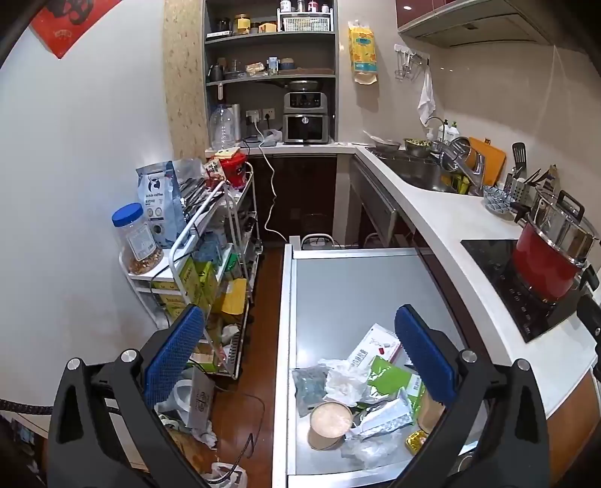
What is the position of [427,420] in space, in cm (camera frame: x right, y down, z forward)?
(20.6, 28.0, 24.3)

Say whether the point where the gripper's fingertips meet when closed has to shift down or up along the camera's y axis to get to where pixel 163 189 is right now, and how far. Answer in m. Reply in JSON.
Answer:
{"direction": "up", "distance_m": 0.185}

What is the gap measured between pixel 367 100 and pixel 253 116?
2.444 ft

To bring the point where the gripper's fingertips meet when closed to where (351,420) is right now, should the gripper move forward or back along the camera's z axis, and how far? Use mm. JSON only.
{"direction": "forward", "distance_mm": 86}

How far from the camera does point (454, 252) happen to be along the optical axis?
418 mm

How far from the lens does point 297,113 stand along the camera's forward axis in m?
1.137

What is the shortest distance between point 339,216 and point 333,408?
1.438m

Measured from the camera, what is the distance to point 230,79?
1079 millimetres

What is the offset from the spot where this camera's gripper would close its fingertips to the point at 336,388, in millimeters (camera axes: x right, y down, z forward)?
(53, 165, 143)

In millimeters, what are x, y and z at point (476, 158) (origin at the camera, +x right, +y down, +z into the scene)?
(811, -395, 757)

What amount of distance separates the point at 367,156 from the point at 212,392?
131.3 centimetres

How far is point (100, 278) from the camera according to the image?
1.368ft

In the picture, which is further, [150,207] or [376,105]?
[376,105]

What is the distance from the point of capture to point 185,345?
0.086 m

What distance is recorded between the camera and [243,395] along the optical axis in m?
0.899

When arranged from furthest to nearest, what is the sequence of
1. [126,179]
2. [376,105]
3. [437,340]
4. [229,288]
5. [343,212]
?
[343,212] → [376,105] → [229,288] → [126,179] → [437,340]

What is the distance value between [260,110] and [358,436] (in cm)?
165.8

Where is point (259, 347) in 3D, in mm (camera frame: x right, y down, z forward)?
(-205, 541, 1122)

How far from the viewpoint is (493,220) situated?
0.540 m

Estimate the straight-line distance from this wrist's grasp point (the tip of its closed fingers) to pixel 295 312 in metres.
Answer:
0.354

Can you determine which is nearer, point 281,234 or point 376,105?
point 376,105

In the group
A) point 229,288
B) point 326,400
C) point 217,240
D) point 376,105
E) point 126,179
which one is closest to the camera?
point 326,400

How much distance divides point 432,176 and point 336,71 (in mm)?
836

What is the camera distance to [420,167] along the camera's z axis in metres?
1.159

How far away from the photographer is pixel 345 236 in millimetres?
1678

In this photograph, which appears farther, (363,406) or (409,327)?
(363,406)

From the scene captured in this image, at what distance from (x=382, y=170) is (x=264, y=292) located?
3.306ft
